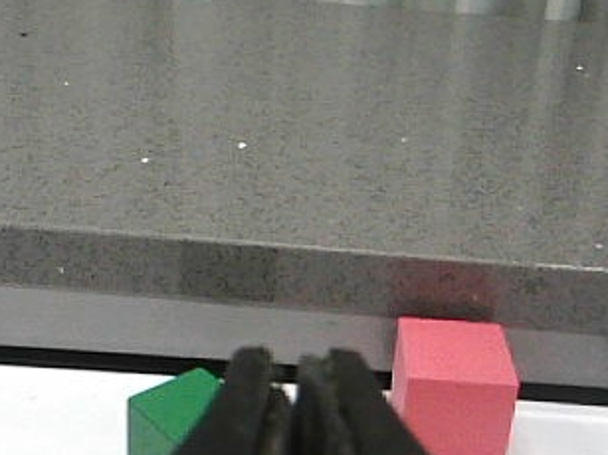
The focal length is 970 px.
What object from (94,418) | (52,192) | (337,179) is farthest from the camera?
(337,179)

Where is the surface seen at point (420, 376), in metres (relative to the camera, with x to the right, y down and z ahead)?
(0.061, 0.078, 0.510)

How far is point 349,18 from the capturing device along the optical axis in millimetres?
1063

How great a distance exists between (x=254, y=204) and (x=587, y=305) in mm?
209

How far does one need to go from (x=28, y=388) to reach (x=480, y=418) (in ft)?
0.86

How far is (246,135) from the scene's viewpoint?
715 millimetres

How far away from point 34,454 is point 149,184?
18.3cm

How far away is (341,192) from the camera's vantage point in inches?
24.89

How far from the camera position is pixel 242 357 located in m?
0.12

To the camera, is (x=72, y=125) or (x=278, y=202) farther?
(x=72, y=125)

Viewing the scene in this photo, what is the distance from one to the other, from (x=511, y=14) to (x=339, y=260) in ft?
2.28

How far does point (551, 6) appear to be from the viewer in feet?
3.73

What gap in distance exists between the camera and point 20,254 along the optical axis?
56.9 cm

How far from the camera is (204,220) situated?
1.910 ft

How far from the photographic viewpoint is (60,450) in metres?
0.53

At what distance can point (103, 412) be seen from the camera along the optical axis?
0.56 m

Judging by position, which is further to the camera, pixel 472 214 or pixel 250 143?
pixel 250 143

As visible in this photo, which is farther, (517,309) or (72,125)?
(72,125)

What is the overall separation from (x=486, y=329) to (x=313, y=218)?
123 millimetres

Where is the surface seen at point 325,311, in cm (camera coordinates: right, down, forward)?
(1.3, 5.0, 58.1)

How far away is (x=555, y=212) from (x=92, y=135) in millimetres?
326

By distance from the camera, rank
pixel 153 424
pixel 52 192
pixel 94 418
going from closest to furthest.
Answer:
pixel 153 424 < pixel 94 418 < pixel 52 192

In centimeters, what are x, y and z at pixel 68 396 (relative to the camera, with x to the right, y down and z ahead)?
(-13.8, 9.9, 57.4)
